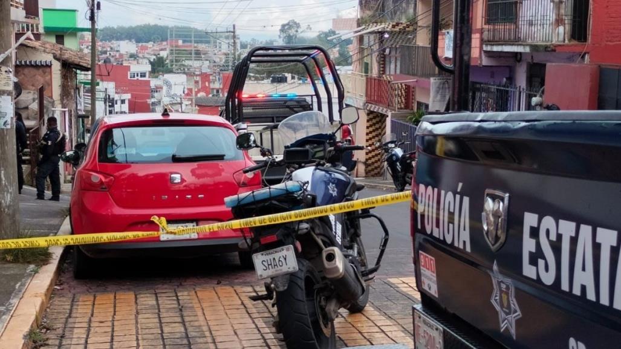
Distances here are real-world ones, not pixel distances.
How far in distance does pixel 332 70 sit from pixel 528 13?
325 inches

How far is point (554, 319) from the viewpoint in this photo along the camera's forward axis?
2.53m

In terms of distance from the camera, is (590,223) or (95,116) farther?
(95,116)

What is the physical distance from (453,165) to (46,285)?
177 inches

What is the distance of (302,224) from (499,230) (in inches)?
93.3

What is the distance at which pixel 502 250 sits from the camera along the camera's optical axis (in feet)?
9.22

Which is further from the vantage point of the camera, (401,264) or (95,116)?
(95,116)

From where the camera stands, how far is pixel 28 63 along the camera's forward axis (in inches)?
1136

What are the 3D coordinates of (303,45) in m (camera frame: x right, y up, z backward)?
(-0.11, 2.10, -13.67)

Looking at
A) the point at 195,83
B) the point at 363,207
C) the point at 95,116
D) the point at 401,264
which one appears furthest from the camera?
the point at 195,83

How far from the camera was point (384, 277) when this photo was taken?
771 cm

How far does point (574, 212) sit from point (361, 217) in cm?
374

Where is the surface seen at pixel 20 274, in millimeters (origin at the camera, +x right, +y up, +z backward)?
(-2411, -831, -7008)

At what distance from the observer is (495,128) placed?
2855 mm

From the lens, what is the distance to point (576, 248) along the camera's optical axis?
2.34m

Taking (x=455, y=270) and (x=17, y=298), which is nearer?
(x=455, y=270)

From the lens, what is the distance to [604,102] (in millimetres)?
14789

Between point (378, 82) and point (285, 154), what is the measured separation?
3185cm

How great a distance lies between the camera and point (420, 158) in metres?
3.57

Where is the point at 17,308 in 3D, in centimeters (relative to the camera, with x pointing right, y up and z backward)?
(-209, -95, -601)

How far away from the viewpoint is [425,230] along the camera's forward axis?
350 centimetres

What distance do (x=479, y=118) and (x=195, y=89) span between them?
212 feet

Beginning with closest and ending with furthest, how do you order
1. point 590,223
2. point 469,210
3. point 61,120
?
point 590,223
point 469,210
point 61,120
